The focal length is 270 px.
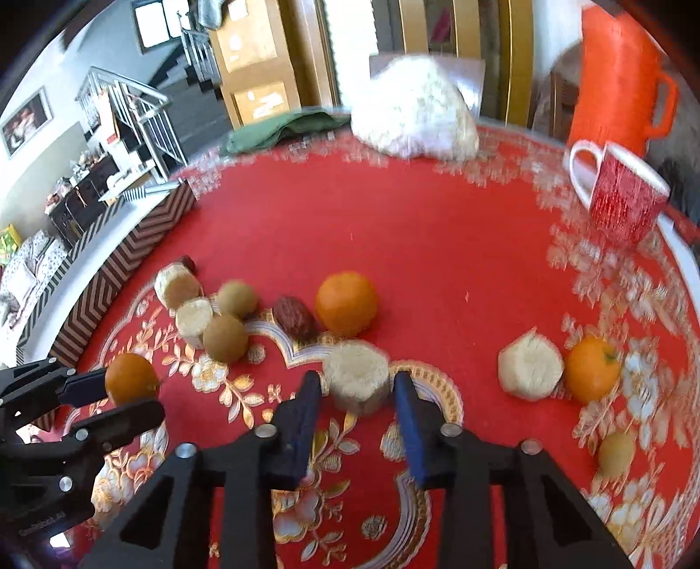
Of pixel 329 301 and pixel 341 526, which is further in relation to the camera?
pixel 329 301

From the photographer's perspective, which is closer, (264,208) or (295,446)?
(295,446)

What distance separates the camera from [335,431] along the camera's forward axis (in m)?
0.119

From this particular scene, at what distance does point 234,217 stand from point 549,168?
0.393 meters

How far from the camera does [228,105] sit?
2.820ft

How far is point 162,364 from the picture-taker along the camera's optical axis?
15.0 cm

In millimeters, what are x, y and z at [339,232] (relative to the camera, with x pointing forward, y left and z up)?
(200, 9, 60)

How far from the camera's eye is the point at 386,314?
0.502 feet

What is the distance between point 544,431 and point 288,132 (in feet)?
1.441

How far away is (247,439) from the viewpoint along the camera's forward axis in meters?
0.073

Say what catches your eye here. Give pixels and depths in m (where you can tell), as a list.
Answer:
- small yellow fruit (616, 452)
- pale cane chunk (358, 377): 0.113 m
- red date (294, 316): 0.141 m

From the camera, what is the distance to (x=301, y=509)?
0.320 feet

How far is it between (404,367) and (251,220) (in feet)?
0.624

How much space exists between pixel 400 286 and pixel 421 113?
0.208 m

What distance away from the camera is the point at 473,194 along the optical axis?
215mm

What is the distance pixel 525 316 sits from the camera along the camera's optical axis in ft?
0.458

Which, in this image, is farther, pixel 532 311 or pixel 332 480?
pixel 532 311

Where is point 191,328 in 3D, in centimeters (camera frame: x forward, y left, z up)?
(14.5, 9.9, -1.1)
